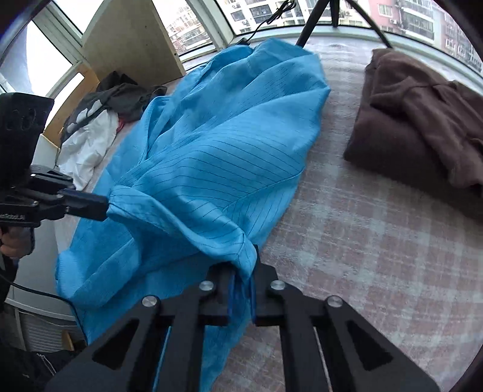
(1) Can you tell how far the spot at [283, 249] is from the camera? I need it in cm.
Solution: 15.2cm.
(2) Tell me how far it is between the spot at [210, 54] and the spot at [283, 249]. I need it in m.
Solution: 0.559m.
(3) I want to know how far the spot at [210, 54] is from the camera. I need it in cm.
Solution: 41.6cm.
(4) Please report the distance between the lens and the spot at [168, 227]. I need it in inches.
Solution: 4.2in.
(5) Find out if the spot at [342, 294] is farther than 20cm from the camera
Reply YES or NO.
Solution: NO.
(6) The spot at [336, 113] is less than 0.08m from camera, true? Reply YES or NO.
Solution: NO.
